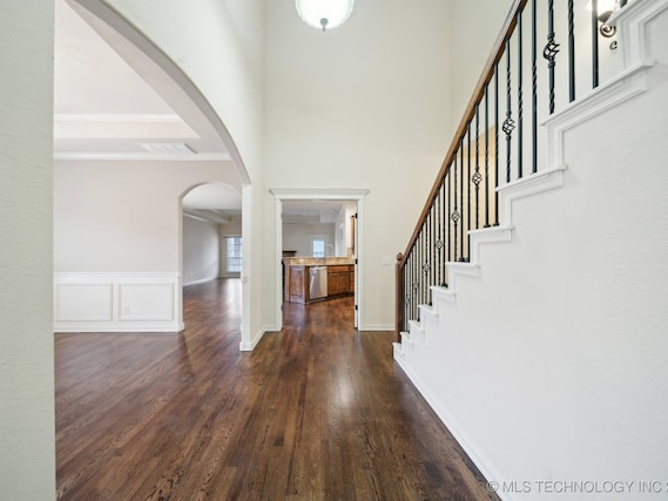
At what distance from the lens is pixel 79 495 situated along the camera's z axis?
132 cm

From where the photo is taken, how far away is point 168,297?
4059 millimetres

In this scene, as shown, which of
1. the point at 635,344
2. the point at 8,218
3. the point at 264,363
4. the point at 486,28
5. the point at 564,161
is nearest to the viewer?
the point at 8,218

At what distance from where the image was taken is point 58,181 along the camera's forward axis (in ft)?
12.9

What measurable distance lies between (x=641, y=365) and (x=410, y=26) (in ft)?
17.0

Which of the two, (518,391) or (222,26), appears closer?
(518,391)

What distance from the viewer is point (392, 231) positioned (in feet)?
14.3

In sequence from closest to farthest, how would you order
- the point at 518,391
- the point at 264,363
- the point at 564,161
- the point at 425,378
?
the point at 564,161 < the point at 518,391 < the point at 425,378 < the point at 264,363

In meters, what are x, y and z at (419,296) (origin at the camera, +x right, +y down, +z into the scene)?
(0.86, 0.46, 2.89)

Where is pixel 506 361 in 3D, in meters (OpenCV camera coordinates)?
(0.81, 0.52, 1.36)

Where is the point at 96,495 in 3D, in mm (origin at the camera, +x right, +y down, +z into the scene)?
(-1147, 1184, 1325)

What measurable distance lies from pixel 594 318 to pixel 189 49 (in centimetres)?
242

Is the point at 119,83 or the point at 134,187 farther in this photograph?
the point at 134,187

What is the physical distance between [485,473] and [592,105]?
5.57 ft

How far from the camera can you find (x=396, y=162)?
14.3 ft

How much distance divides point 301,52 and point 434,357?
14.9 ft

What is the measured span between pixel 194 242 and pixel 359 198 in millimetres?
9150

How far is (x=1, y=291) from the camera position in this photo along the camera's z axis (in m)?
0.69

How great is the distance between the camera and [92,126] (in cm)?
331

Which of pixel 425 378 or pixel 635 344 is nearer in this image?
pixel 635 344

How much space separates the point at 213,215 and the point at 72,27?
383 inches

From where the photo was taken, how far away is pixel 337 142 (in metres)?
4.32

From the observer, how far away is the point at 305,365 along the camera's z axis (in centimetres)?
287
